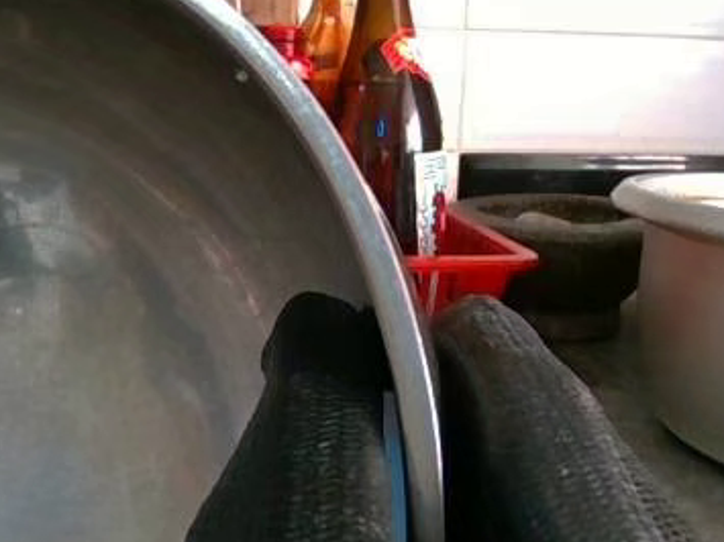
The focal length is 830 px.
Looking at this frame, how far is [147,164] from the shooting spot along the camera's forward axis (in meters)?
0.118

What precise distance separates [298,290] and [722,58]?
0.729m

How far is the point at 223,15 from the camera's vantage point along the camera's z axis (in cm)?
8.4

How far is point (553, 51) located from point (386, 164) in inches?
12.01

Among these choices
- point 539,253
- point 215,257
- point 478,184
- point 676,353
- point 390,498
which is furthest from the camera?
point 478,184

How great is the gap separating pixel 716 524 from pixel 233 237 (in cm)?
31.1

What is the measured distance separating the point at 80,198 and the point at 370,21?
1.215 ft

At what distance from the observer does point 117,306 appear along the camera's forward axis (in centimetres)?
12.4

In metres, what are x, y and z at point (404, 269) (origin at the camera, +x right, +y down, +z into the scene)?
(0.004, 0.000, 0.080)

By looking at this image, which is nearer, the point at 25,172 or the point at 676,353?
the point at 25,172

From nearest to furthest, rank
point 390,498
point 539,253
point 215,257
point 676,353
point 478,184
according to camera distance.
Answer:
point 390,498, point 215,257, point 676,353, point 539,253, point 478,184

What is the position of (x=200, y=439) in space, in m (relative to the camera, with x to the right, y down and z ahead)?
(-0.023, 0.024, 0.118)

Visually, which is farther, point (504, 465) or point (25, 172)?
point (25, 172)

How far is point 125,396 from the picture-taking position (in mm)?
123

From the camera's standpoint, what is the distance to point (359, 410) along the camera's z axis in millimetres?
71

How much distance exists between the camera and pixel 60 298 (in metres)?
0.126

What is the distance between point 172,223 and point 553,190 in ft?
2.107

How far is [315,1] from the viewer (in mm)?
539

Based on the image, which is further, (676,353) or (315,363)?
(676,353)

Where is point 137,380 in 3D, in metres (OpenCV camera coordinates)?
(-0.033, 0.016, 0.123)

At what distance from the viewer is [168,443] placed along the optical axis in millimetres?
120

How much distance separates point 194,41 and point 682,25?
0.715m

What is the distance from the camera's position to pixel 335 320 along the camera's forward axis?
84mm
